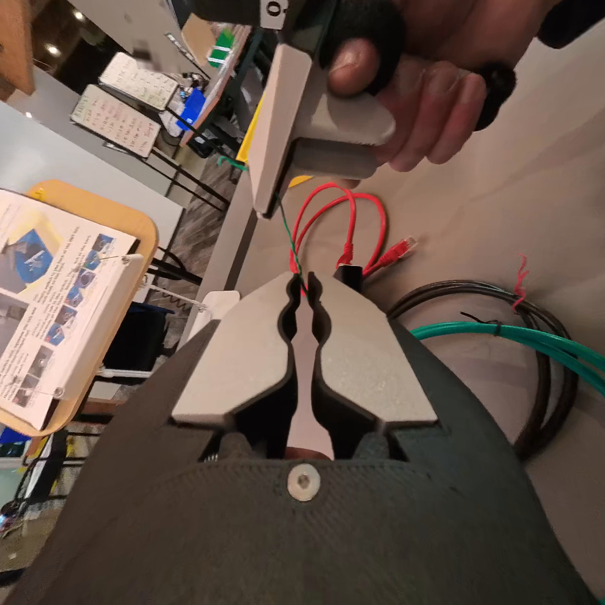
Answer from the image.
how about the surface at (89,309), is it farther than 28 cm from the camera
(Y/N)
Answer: Y
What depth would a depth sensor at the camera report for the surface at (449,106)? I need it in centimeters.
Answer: Close to 14.0 cm.
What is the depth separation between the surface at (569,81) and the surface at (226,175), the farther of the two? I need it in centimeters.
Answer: The surface at (226,175) is farther by 353.0 cm.
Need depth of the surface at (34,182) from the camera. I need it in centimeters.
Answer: The surface at (34,182) sits about 343.4 cm away.
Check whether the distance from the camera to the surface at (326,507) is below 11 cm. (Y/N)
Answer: Y
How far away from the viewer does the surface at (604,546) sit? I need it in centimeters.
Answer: 12.5 cm or so.
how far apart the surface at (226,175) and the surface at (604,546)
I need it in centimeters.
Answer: Approximately 425.7 cm.
